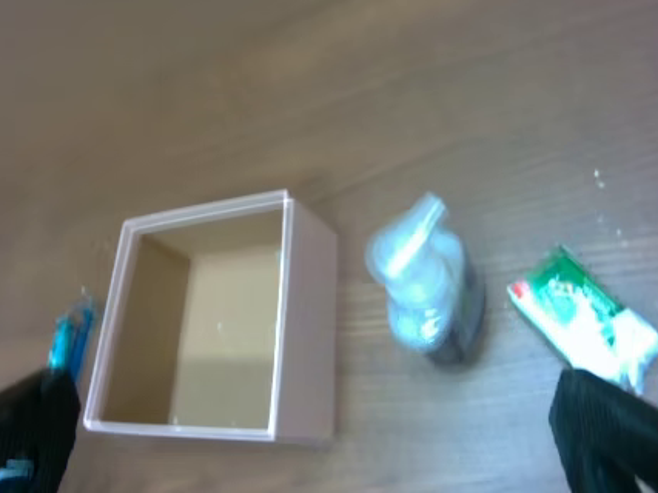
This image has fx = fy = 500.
**Please report the left/right offset of the green soap packet located at 607,341 from the gripper. [millimeters]**
201 millimeters right.

**How far does the box located at 213,370 sit to either side of the jaws (millimeters)?**
96 millimeters left.

**How far must the jaws travel forward to reach the level of the green soap packet located at 607,341 (millimeters)?**
Approx. 198 millimeters.

